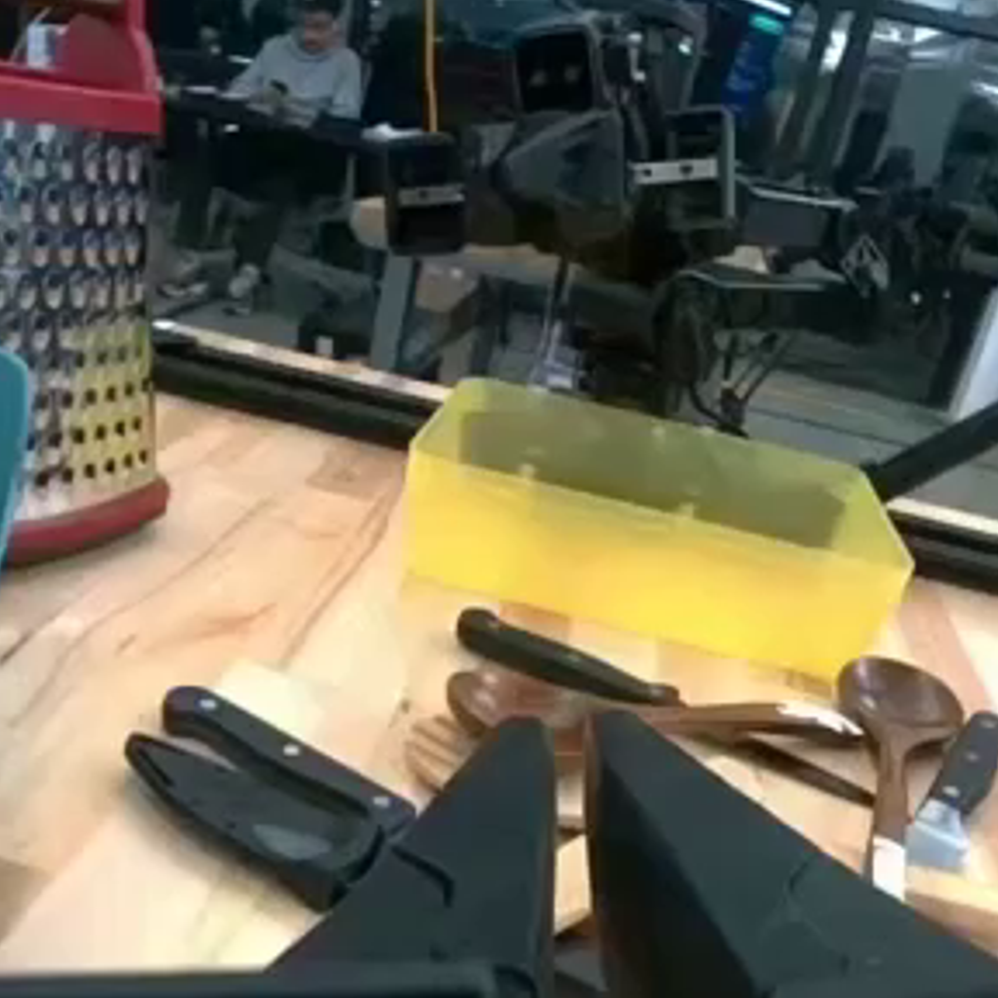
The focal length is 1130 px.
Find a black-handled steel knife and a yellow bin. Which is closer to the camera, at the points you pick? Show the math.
Black-handled steel knife: pixel (937, 840), depth ≈ 42.8 cm
Yellow bin: pixel (684, 531), depth ≈ 54.7 cm
Compare the depths: 42.8 < 54.7
Closer to the camera: black-handled steel knife
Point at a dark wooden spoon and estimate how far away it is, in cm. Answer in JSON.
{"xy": [899, 701], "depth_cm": 52.2}
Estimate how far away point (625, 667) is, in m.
0.535
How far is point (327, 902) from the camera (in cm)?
34.0
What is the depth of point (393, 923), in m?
0.065
